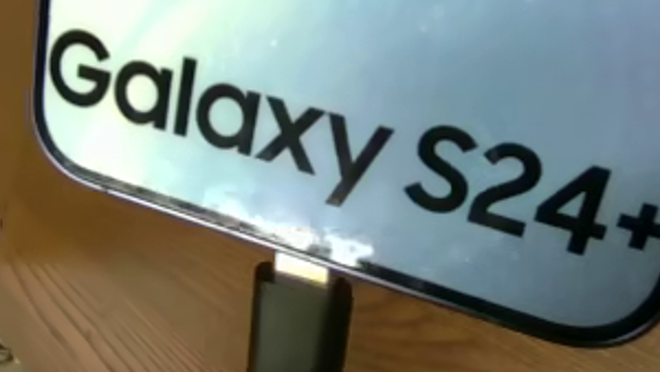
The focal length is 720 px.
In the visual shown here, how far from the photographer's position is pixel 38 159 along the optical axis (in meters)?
0.797

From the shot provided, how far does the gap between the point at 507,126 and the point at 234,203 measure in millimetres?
29

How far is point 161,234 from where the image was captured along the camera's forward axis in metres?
0.637

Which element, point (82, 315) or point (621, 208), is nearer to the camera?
point (621, 208)

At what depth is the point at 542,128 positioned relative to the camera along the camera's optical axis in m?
0.069

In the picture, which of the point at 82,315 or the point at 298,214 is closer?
the point at 298,214

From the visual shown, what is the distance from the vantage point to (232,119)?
0.246 ft

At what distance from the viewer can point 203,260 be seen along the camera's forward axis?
597mm

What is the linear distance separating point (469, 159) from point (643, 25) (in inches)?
0.77

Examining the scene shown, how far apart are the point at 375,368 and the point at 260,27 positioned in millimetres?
426

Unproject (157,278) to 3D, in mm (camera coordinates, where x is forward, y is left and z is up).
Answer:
(631, 154, -82)

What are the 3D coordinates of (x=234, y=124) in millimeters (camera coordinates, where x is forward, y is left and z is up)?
(75, 10, 6)

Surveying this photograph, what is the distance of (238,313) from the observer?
56.0 centimetres

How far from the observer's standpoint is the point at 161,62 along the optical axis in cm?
7.6

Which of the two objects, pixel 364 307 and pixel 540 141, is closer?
pixel 540 141

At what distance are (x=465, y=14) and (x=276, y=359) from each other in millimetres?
44

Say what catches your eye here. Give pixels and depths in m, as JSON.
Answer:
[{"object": "thin black charger", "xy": [298, 329], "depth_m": 0.083}]

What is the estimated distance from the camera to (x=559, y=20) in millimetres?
67
